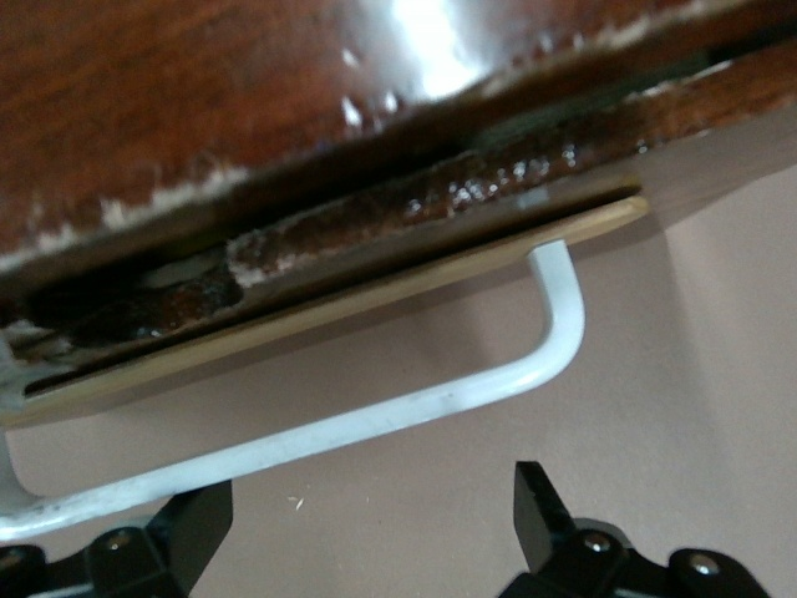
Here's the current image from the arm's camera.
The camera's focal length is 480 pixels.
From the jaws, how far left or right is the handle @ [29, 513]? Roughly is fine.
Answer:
Left: 0.08 metres.
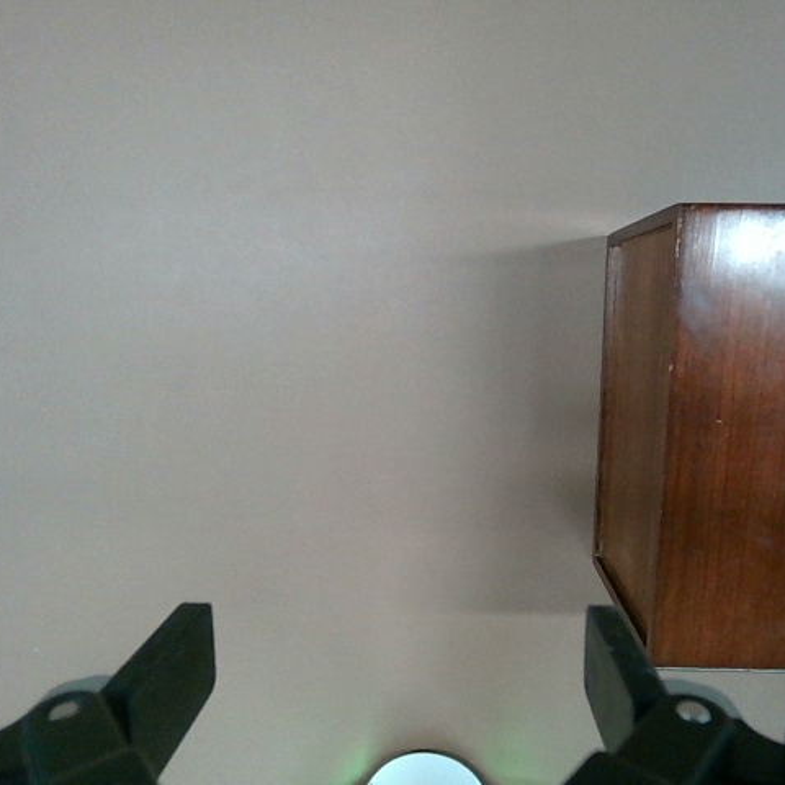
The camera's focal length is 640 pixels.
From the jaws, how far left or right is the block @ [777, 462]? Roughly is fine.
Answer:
Right: 0.25 metres.
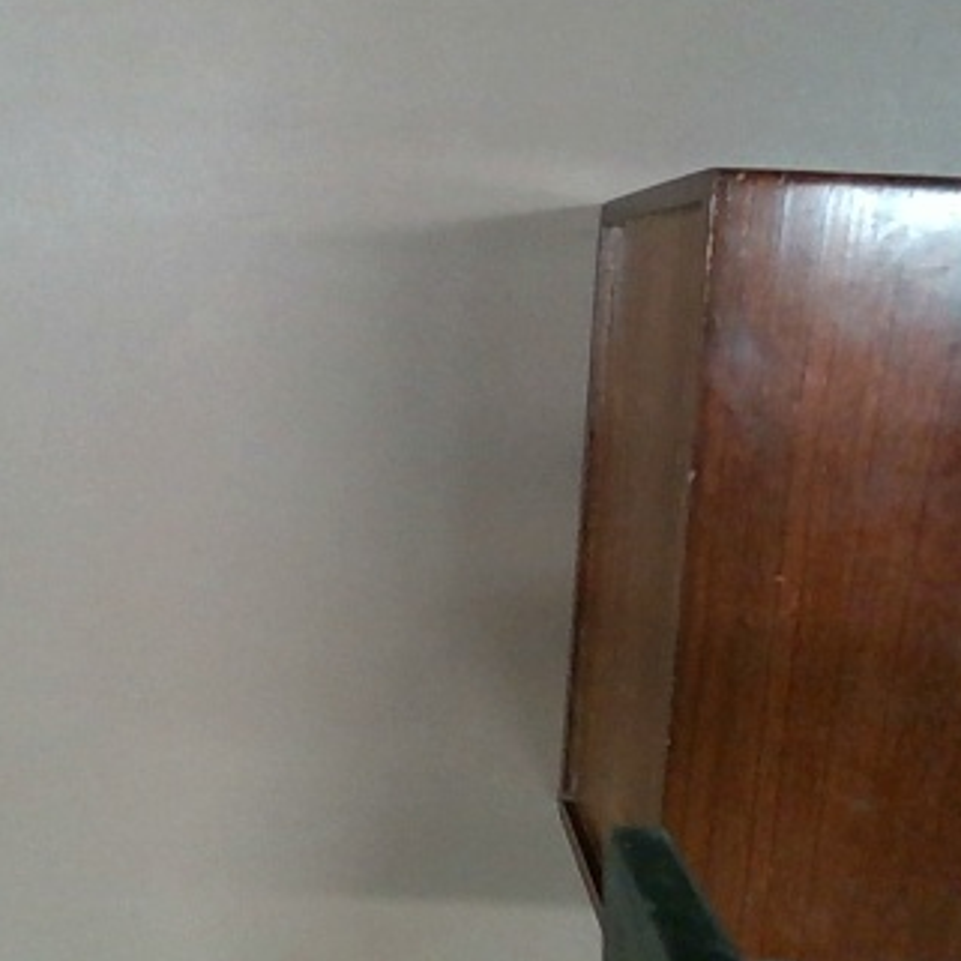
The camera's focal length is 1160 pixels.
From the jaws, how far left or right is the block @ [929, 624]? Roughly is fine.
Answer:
Right: 0.24 metres.
